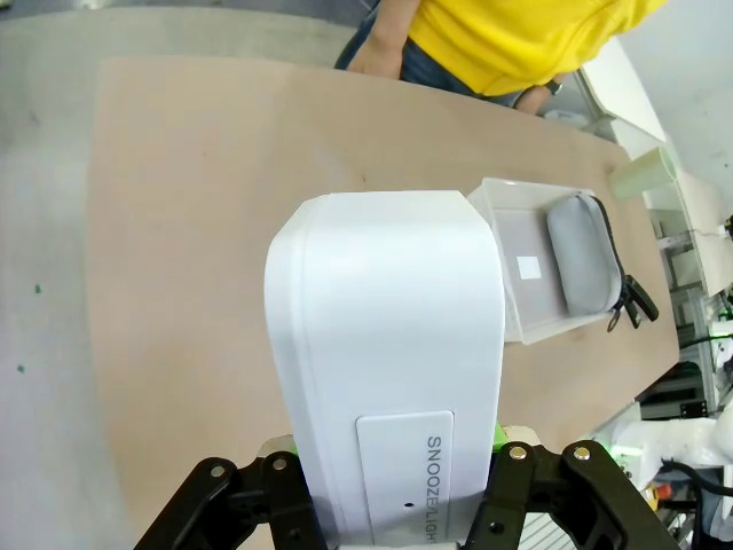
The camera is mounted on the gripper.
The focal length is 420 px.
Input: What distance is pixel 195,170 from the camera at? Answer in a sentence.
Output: Pixel 195,170 appears at a camera distance of 16.0 in.
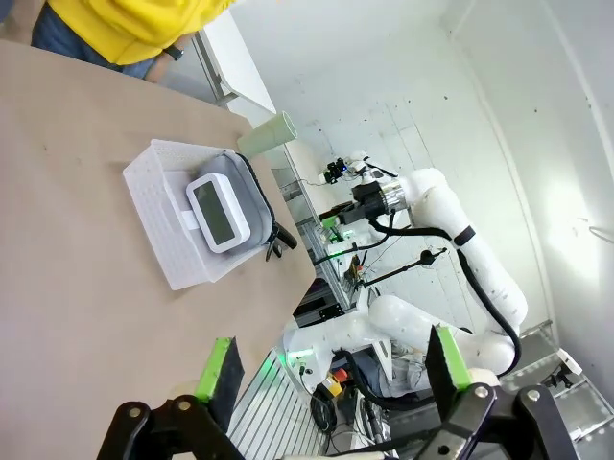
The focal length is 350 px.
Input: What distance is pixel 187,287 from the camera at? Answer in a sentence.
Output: Pixel 187,287 appears at a camera distance of 18.4 in.
